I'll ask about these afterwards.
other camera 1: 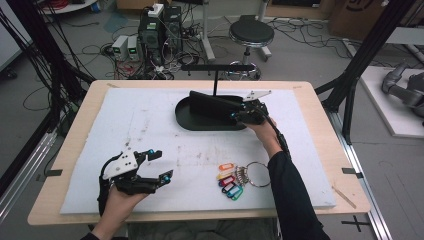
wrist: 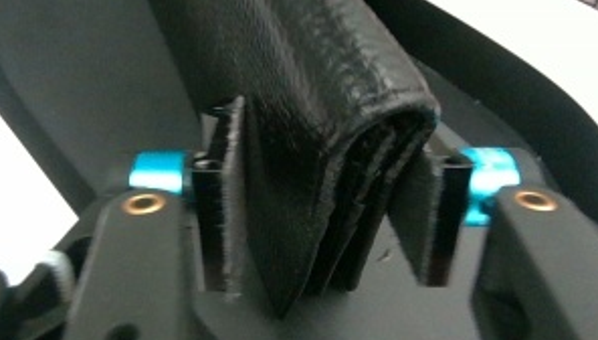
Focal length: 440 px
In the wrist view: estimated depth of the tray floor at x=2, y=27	19.4cm
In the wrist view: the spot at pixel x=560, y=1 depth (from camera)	26.9cm
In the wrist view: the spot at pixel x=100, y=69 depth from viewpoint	18.5cm
